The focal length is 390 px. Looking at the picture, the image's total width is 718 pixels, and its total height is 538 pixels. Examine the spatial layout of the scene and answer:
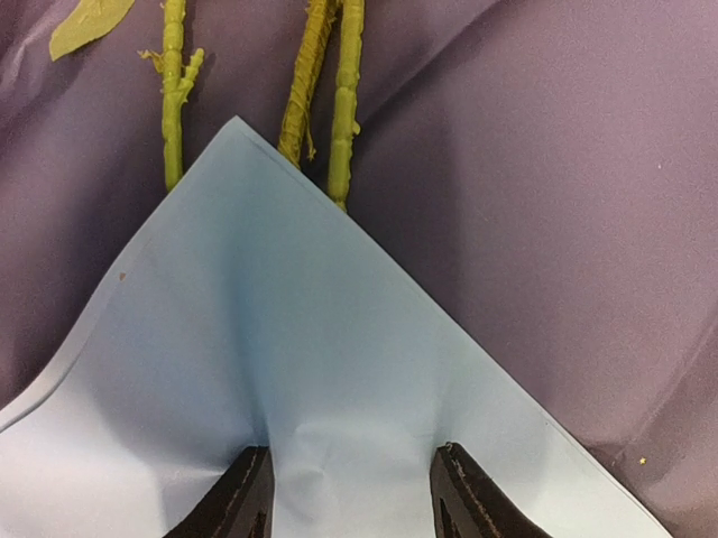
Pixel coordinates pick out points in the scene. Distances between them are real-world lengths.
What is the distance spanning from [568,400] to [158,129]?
137 millimetres

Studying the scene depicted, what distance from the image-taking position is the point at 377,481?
0.296ft

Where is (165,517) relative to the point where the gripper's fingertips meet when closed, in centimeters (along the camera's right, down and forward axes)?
(-6.0, 2.7, 0.1)

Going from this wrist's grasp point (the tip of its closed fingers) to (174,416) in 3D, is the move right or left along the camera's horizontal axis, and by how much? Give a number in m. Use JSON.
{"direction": "left", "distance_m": 0.050}

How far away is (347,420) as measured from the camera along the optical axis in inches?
3.52

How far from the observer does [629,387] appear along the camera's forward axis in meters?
0.092

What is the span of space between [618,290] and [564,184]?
0.034 m

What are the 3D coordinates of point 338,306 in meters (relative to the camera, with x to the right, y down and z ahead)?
(-0.003, 0.009, 0.091)

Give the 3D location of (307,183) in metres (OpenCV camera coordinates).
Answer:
(-0.010, -0.020, 0.089)

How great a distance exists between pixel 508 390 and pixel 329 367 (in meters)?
0.047

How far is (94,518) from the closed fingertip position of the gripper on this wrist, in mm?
98

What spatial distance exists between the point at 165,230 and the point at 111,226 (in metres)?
0.021

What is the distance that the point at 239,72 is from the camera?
0.299 feet

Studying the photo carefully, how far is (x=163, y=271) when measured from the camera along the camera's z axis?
90 millimetres

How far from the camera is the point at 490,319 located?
93 mm

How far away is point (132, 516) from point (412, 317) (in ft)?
0.361

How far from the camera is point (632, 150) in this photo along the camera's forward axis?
0.089 metres

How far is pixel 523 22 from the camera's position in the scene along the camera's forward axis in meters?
0.089

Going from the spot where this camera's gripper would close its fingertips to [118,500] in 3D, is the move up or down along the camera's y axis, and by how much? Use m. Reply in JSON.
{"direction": "down", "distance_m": 0.023}

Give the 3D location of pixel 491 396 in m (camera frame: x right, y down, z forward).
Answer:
(0.036, 0.033, 0.091)

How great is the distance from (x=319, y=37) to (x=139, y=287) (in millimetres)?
79

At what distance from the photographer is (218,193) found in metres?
0.089
